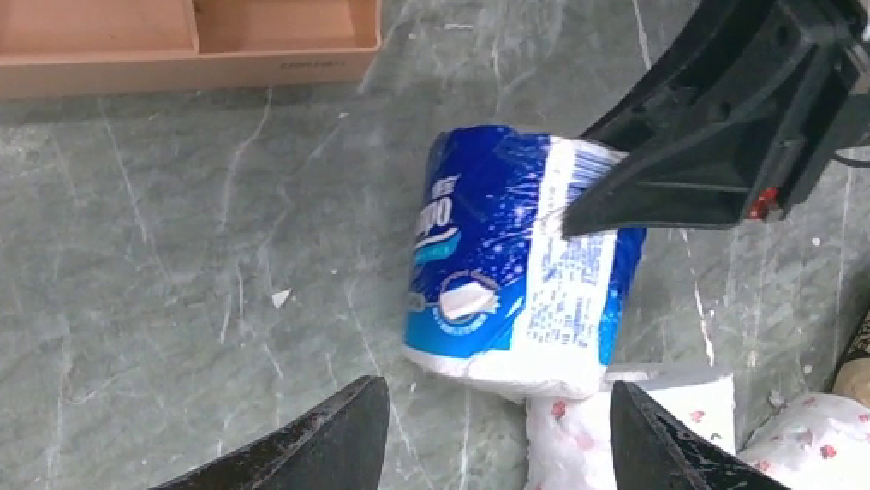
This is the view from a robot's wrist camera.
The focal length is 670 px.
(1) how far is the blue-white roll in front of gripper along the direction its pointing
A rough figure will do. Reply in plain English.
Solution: 4 in in the pointing direction.
